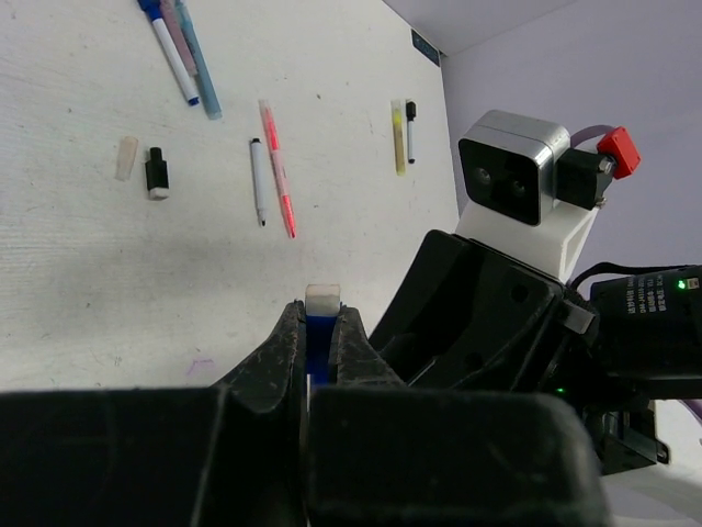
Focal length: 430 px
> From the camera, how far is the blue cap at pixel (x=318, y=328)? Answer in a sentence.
Measured from the camera, the blue cap at pixel (x=318, y=328) is 13.1 cm away.
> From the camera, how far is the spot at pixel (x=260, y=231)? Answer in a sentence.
Measured from the camera, the spot at pixel (x=260, y=231) is 42.9 cm away.
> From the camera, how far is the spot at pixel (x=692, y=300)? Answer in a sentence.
Measured from the camera, the spot at pixel (x=692, y=300) is 19.9 cm away.
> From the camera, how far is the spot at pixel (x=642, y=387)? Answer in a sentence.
Measured from the camera, the spot at pixel (x=642, y=387) is 23.6 cm away.
